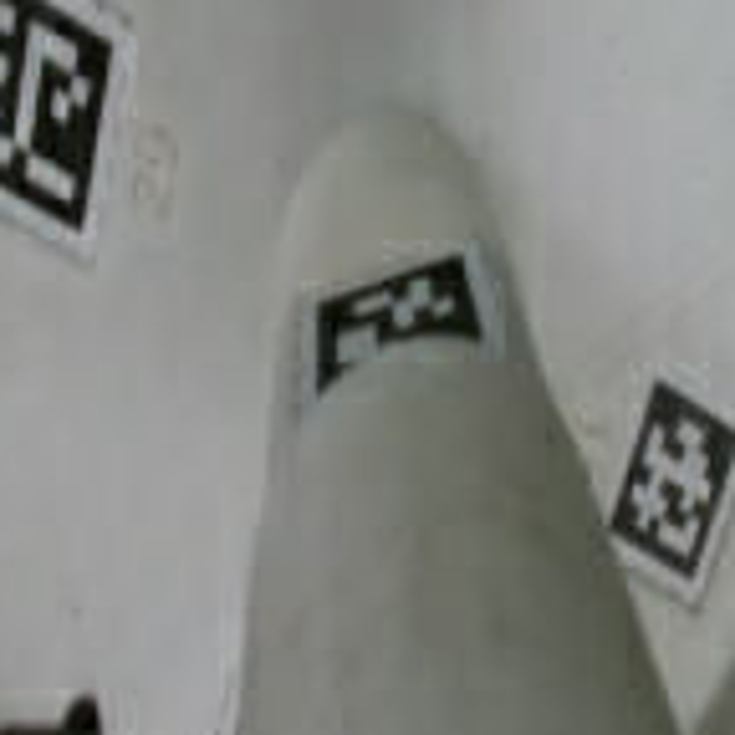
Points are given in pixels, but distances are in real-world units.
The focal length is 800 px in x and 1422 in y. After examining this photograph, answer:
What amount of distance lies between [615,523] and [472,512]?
0.331 feet

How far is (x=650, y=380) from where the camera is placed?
15.3cm

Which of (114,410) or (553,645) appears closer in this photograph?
(553,645)

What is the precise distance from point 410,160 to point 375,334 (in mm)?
35

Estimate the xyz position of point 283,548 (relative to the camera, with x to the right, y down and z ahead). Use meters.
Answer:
(-0.008, 0.010, 0.078)

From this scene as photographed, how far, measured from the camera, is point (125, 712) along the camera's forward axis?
160 mm

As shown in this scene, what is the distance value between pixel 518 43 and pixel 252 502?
0.221 feet

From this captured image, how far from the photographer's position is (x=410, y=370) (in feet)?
0.269

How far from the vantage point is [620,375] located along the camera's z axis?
152mm

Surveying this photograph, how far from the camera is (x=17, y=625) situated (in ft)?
0.504

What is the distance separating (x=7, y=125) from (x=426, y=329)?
79 mm

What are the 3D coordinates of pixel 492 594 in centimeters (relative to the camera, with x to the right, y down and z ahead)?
(0.9, 1.0, 6.1)

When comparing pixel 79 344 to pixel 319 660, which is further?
pixel 79 344

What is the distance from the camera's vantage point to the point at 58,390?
144 millimetres

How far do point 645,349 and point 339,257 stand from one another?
0.067 m

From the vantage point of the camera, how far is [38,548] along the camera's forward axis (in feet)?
0.494

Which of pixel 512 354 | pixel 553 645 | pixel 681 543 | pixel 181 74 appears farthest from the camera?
pixel 681 543

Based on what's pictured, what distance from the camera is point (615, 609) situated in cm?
6.6

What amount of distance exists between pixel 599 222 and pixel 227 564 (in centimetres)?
7.8

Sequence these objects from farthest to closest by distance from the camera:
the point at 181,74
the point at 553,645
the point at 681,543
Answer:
1. the point at 681,543
2. the point at 181,74
3. the point at 553,645

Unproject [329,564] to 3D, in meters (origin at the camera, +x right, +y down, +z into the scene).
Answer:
(-0.003, 0.010, 0.070)

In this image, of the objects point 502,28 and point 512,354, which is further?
point 502,28

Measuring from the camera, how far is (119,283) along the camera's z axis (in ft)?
0.463
